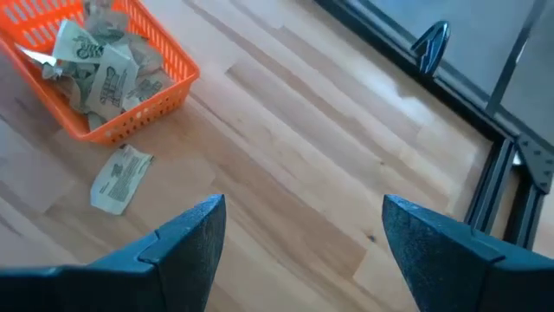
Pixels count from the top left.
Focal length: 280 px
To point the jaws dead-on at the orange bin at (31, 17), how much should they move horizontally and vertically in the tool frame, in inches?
left 9 in, then up 3 in

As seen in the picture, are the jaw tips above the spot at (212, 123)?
no

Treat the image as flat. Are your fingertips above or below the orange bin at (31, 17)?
below

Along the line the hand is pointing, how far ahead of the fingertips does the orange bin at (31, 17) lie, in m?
0.19 m

